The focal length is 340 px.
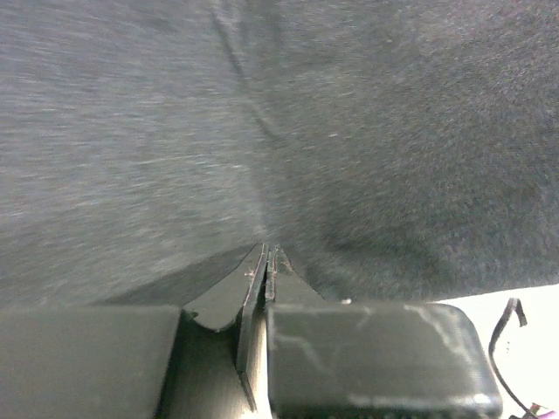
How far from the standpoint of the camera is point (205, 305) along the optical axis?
80mm

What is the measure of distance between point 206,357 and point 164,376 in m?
0.016

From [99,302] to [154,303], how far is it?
0.023 m

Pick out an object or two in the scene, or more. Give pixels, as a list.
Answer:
- dark trousers (262, 131)

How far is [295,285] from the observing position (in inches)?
3.77

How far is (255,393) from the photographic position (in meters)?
0.082

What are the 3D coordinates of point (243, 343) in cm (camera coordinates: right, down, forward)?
(-0.7, 2.3, 6.1)

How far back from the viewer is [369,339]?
33mm

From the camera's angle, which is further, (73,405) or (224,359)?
(224,359)

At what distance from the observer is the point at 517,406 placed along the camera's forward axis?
289mm

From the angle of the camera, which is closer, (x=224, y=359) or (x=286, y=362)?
(x=286, y=362)

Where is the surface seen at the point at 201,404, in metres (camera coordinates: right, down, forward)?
(-0.011, 0.025, 0.045)

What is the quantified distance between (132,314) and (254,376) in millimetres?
52

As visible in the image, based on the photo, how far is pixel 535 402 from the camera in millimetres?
288

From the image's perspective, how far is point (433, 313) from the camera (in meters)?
0.034

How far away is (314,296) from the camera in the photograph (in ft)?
0.284
